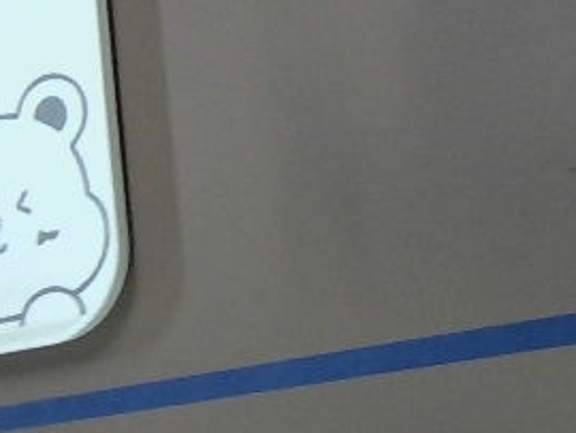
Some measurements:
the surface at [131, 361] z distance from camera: 39.1 centimeters
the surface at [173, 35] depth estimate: 39.8 centimeters
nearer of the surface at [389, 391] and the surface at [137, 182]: The surface at [389, 391]
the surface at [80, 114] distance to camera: 41.6 centimeters
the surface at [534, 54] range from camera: 32.5 centimeters
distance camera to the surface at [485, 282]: 32.5 centimeters
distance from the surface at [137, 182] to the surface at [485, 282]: 14.8 centimeters
